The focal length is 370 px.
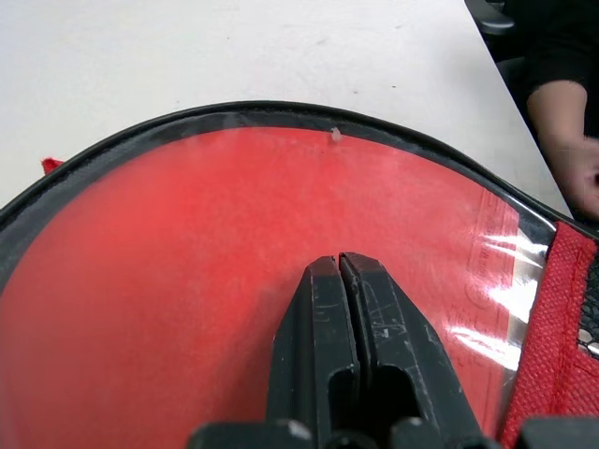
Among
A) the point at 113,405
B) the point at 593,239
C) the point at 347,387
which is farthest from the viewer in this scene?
the point at 593,239

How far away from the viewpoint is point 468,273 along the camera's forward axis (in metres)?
0.12

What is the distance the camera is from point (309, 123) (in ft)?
0.52

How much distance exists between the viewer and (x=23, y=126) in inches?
7.11

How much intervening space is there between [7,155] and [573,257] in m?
0.24

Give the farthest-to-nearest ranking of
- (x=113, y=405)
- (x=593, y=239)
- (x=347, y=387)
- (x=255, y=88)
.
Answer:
(x=255, y=88) > (x=593, y=239) > (x=113, y=405) > (x=347, y=387)

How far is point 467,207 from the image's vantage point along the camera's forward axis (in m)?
0.14

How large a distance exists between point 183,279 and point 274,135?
71mm

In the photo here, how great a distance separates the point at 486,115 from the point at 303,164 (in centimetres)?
13.5

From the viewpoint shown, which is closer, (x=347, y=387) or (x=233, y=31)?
(x=347, y=387)

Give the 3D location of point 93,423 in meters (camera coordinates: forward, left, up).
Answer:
(0.085, 0.048, -0.046)

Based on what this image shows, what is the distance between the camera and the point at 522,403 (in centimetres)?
9.1

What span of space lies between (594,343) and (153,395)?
0.12 meters

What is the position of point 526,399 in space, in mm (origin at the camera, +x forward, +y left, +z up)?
(92, -58, -44)

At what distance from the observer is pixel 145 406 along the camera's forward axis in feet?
0.29

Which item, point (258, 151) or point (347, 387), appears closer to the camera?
point (347, 387)

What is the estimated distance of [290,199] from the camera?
0.13 meters

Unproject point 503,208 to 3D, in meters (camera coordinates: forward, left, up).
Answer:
(0.140, -0.078, 0.007)

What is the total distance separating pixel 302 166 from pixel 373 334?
0.290 ft

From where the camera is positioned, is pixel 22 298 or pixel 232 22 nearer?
pixel 22 298

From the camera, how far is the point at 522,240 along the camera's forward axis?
12.9cm

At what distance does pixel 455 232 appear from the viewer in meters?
0.13

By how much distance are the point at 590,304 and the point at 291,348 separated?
10.4 centimetres
